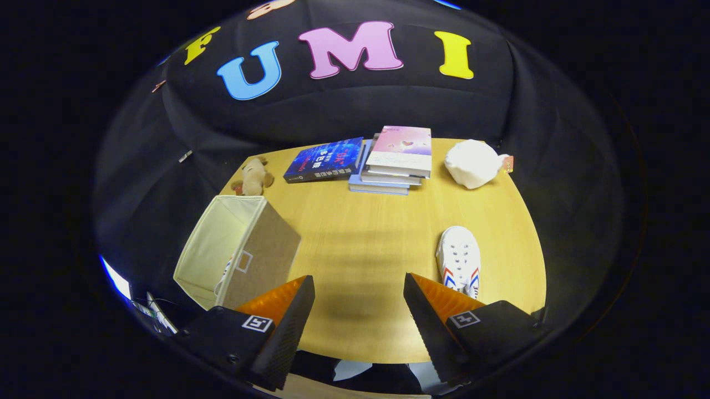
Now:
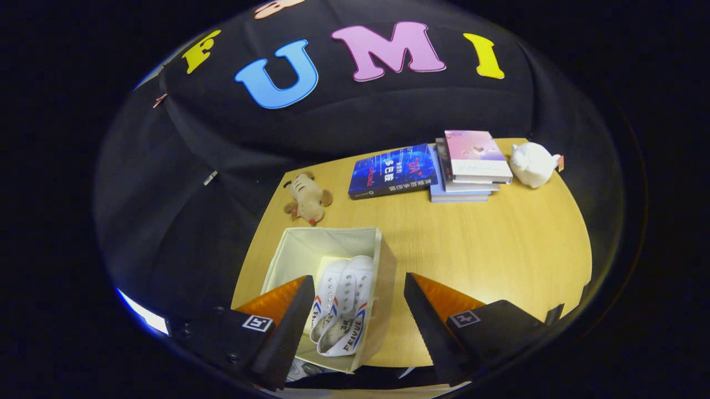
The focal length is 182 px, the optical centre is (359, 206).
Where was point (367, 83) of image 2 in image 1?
[322, 81]
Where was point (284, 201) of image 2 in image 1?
[234, 180]
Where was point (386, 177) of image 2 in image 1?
[314, 164]
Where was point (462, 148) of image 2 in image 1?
[390, 141]
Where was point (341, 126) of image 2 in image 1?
[297, 117]
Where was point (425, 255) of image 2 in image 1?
[328, 238]
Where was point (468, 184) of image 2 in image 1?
[385, 176]
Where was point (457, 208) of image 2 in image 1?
[373, 198]
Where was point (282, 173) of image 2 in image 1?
[245, 157]
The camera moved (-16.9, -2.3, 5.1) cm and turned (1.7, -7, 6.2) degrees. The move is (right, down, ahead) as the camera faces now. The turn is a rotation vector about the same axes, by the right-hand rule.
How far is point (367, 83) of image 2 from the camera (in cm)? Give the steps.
Same point in image 1: (322, 81)
Lens distortion: too large to triangulate
Estimated depth ≈ 53.3 cm
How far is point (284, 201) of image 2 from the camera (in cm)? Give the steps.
Same point in image 1: (234, 180)
Lens distortion: too large to triangulate
Estimated depth ≈ 77.6 cm
